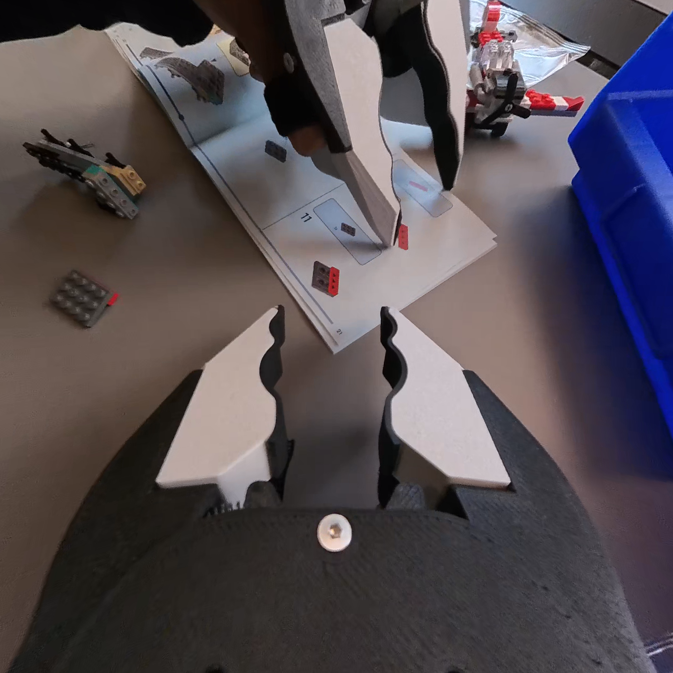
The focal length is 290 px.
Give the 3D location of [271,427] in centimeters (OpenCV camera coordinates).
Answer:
(-1.7, 2.3, 7.3)

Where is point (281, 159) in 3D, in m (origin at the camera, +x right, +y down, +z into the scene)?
(-0.041, -0.128, 0.208)

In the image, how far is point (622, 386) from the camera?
6.06 inches

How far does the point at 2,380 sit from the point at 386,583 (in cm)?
22.9

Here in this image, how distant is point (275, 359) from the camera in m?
0.107

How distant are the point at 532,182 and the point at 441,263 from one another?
9.5 cm

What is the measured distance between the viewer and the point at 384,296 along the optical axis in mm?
174

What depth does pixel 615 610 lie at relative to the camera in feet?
0.152

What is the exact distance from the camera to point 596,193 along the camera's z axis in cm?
15.9

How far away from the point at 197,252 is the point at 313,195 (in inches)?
3.44

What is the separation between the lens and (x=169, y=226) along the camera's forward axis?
19.5cm

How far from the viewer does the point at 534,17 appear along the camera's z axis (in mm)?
264

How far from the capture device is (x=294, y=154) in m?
0.209

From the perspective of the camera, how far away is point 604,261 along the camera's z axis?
174mm

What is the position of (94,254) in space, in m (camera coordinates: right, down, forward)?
(-0.160, -0.054, 0.189)

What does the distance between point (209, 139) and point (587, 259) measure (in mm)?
273

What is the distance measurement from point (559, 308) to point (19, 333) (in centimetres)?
32.0

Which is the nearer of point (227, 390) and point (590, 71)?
point (227, 390)

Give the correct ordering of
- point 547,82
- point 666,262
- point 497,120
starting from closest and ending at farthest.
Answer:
point 666,262
point 497,120
point 547,82

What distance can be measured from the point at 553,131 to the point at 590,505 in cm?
25.0

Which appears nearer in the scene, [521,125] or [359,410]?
[359,410]

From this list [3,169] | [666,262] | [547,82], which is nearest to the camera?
[666,262]
